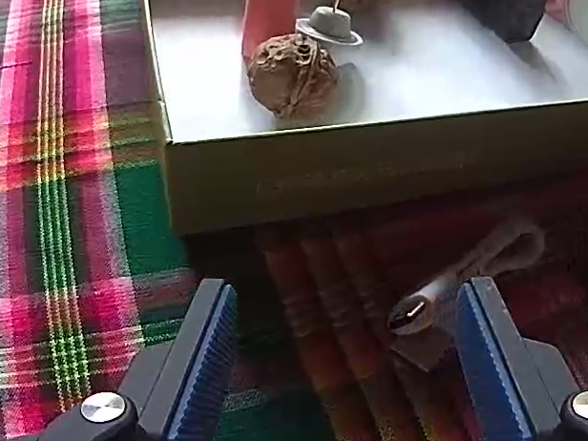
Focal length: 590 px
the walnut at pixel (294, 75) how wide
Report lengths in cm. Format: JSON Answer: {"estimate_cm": 2.7}
